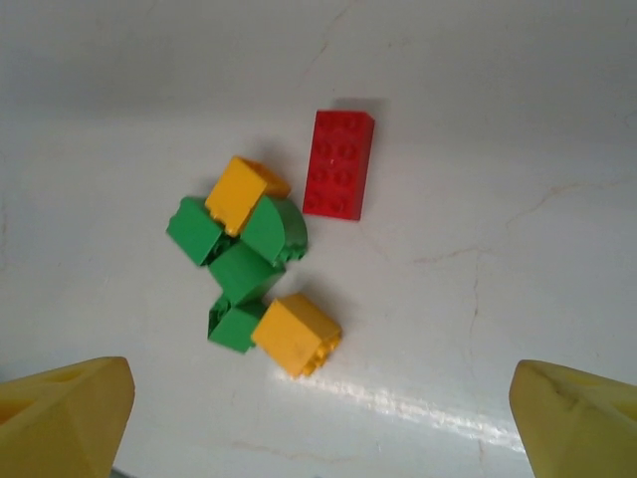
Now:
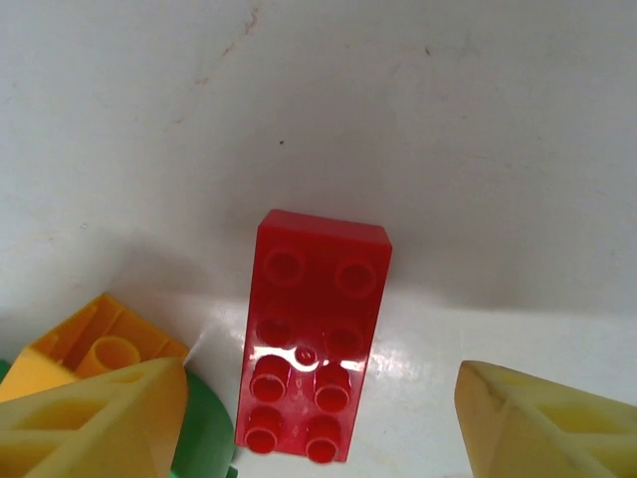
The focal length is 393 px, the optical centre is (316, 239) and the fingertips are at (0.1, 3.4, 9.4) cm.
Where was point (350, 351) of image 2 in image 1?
[349, 156]
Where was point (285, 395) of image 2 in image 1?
[322, 181]
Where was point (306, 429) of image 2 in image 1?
[330, 198]
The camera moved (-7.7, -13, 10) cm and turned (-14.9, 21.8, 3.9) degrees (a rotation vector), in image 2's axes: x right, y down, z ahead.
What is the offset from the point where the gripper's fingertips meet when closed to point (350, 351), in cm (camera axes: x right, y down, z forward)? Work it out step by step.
In image 1: (349, 156)
Lens distortion: small
Without the rotation = (349, 156) rotated by (14.9, -21.8, -3.9) degrees = (180, 35)
Disparity in y = 35 - 351 = -316 px
Pixels from centre = 35 - 239 = -204 px
Depth = (focal length * move down - pixels from centre * move ahead) / disparity = (393 * (-13) - (-204) * 10) / (-316) = (-5109 - (-2040)) / (-316) = -3069 / (-316) = 9.7 cm
Right of the camera = (x - centre x) * depth / focal length = (350 - 316) * 9.7 / 393 = 0.8 cm
Down from the camera = (y - centre y) * depth / focal length = (351 - 239) * 9.7 / 393 = 2.8 cm
Offset = (right, down, depth) - fingertips = (0.8, 2.8, 9.7) - (0.1, 3.4, 9.4) = (0.7, -0.6, 0.3) cm
Would closing now pinch that exact spot? maybe
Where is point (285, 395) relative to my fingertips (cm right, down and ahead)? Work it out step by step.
In image 1: (322, 181)
Lens distortion: small
Without the rotation = (322, 181) rotated by (14.9, -21.8, -3.9) degrees = (150, 65)
Disparity in y = 65 - 395 = -330 px
Pixels from centre = 65 - 239 = -174 px
Depth = (focal length * move down - pixels from centre * move ahead) / disparity = (393 * (-13) - (-174) * 10) / (-330) = (-5109 - (-1740)) / (-330) = -3369 / (-330) = 10.2 cm
Right of the camera = (x - centre x) * depth / focal length = (285 - 316) * 10.2 / 393 = -0.8 cm
Down from the camera = (y - centre y) * depth / focal length = (395 - 239) * 10.2 / 393 = 4.0 cm
Offset = (right, down, depth) - fingertips = (-0.8, 4.0, 10.2) - (0.1, 3.4, 9.4) = (-0.9, 0.6, 0.8) cm
Would closing now pinch that exact spot? maybe
